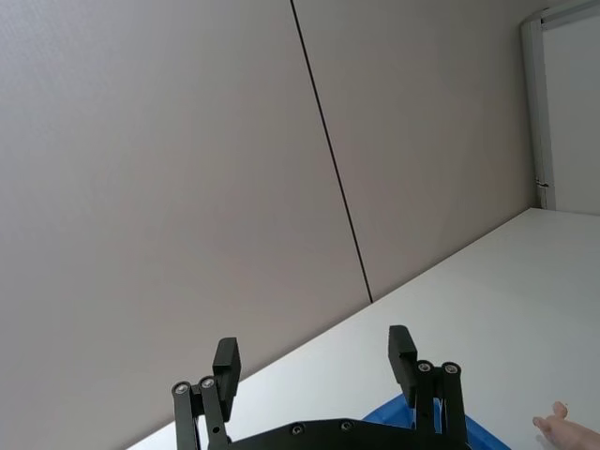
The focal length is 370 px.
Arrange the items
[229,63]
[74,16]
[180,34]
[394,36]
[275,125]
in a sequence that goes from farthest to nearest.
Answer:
[394,36]
[275,125]
[229,63]
[180,34]
[74,16]

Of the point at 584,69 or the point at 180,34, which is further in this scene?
the point at 584,69

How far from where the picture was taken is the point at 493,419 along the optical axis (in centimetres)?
36.4

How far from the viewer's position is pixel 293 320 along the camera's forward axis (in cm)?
54.4

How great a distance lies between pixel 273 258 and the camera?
51.6 centimetres

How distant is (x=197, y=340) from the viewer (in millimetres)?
479

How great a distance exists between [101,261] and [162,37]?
10.29 inches

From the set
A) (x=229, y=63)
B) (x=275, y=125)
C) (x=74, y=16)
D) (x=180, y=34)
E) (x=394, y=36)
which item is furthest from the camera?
(x=394, y=36)

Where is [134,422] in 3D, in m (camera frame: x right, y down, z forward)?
(-0.207, 0.250, 0.452)

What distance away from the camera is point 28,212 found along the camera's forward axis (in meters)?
0.376

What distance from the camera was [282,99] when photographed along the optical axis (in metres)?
0.492

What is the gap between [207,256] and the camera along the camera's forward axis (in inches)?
18.55

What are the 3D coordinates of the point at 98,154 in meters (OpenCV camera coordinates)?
(-0.221, -0.072, 0.400)

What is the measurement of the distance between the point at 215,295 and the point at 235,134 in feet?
0.689

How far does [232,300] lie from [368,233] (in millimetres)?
236

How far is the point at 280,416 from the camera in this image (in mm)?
433

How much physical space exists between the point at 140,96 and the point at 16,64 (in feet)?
0.368

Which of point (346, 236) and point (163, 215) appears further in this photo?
point (346, 236)

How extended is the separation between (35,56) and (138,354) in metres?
0.342

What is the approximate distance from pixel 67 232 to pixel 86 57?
0.186 meters

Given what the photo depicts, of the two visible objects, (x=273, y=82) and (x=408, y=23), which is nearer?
(x=273, y=82)

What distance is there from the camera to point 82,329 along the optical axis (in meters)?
0.412

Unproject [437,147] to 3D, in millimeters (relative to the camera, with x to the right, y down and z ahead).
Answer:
(231, -123, 627)
